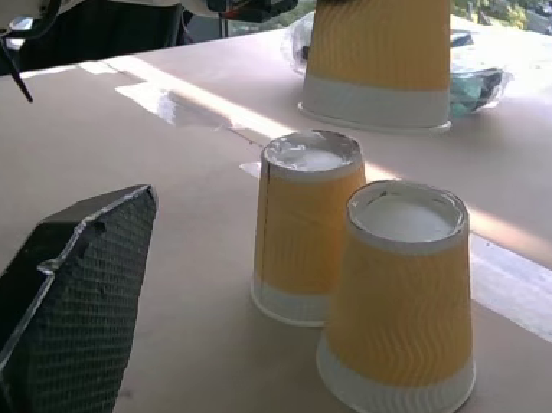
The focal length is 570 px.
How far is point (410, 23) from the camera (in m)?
0.252
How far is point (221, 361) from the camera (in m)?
0.271
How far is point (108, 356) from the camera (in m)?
0.078
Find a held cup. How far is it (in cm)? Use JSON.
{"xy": [379, 30], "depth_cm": 25.3}
